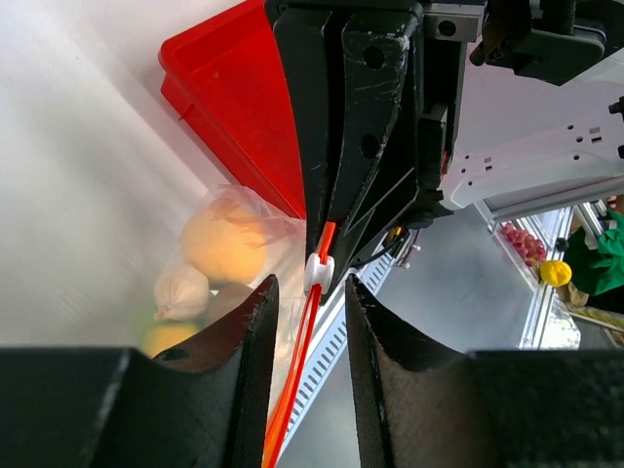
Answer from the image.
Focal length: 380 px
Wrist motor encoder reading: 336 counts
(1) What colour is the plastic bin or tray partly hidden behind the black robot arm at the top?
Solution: The bin is red.
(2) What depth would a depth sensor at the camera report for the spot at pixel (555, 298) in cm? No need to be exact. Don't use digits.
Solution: Ninety-five centimetres.
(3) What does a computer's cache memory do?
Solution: It keeps frequently used data close to the processor so it can be reached quickly.
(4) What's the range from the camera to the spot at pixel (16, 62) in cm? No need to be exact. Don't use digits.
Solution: Thirty-seven centimetres.
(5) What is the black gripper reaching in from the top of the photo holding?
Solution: It is holding the end of a thin red-orange strip that has a small white piece on it.
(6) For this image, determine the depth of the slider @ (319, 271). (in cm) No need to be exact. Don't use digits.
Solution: Eighteen centimetres.
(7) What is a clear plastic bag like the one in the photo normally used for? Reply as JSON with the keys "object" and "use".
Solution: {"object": "clear plastic bag", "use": "holding and storing items such as food"}
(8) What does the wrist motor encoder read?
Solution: The wrist motor encoder reads 336 counts.
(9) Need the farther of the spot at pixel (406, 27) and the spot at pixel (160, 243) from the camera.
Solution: The spot at pixel (160, 243).
